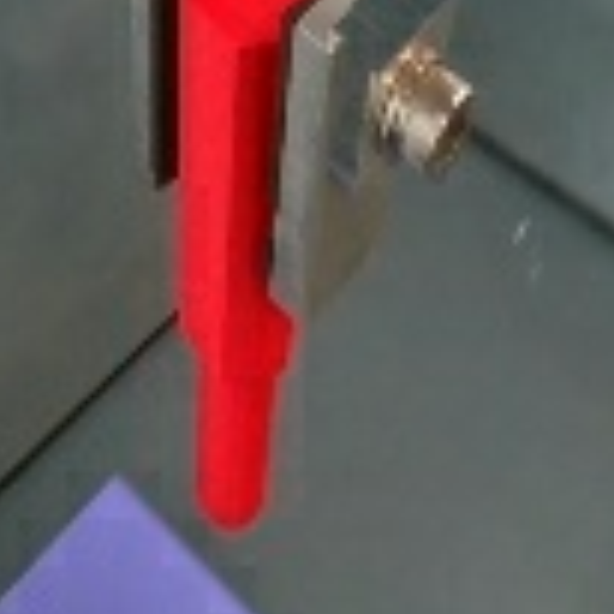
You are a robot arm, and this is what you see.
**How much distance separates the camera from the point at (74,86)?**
approximately 516mm

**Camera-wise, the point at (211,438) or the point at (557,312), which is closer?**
the point at (211,438)

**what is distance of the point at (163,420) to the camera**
approximately 516mm

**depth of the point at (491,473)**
approximately 523mm

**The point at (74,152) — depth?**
approximately 513mm

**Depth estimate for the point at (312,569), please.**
approximately 475mm

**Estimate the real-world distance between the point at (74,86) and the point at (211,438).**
approximately 371mm

